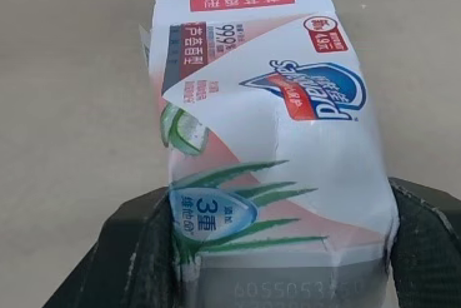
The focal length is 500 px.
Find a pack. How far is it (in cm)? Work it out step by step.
Position in the image: (264, 133)
Edge pixels: (169, 173), (382, 158)
Span in the image = √((382 - 169)² + (173 - 158)²) = 214 px
True span ≈ 4.0 cm
Distance = focal length × true span / span in the image = 500 × 4.0 / 214 = 9.3 cm
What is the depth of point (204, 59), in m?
0.114
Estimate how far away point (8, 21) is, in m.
0.211
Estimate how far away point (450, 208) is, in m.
0.078
